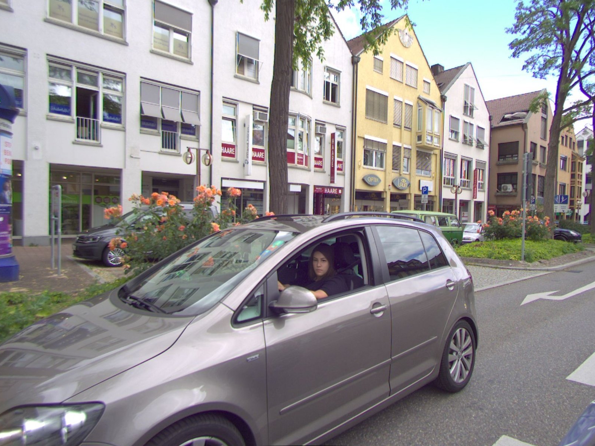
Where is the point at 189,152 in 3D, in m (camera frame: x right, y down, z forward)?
(-4.43, -2.76, 15.19)

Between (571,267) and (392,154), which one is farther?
(392,154)

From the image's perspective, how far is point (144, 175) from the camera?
18616mm

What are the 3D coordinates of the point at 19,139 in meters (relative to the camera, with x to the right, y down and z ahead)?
(-9.92, -2.88, 13.41)

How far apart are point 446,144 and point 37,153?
2821 cm

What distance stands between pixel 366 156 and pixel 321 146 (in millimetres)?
6767

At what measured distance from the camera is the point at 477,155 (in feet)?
118

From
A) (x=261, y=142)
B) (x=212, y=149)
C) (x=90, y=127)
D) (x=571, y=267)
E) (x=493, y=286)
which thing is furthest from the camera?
(x=261, y=142)

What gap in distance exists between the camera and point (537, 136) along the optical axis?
39881 millimetres

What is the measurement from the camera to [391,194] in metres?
27.4

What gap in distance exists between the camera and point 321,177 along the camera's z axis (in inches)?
901

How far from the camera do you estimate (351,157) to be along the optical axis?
24.4m

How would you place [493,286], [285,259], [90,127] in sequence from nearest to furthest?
[285,259] → [493,286] → [90,127]

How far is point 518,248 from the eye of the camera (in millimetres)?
13156

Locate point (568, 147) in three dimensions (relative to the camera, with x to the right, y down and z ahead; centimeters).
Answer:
(3541, -947, 4718)

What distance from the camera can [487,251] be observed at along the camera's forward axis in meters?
13.5

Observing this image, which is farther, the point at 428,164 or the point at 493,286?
the point at 428,164

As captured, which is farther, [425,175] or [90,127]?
[425,175]

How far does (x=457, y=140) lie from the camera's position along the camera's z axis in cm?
3343

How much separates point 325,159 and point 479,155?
2138cm

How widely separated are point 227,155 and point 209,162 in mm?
1243

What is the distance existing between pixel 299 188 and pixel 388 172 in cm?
678

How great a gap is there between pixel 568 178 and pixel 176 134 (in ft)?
168
